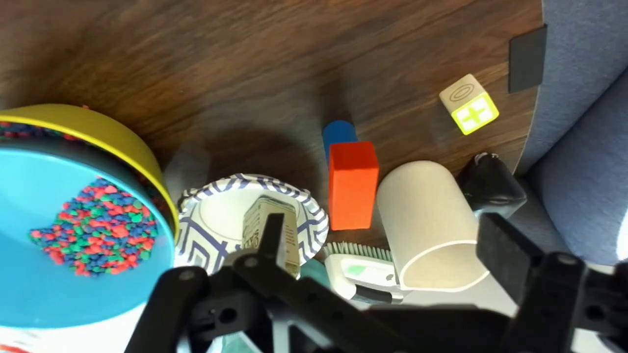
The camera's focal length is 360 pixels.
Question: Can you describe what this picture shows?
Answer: A robot gripper hovers over a dark wooden table cluttered with bowls, a cream-coloured cup, a brush and a few small blocks.

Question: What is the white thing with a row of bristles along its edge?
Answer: It looks like a scrubbing brush.

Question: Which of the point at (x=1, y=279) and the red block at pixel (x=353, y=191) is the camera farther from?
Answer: The farther one is the point at (x=1, y=279).

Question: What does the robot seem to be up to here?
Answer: Probably reaching to pick up tabletop objects

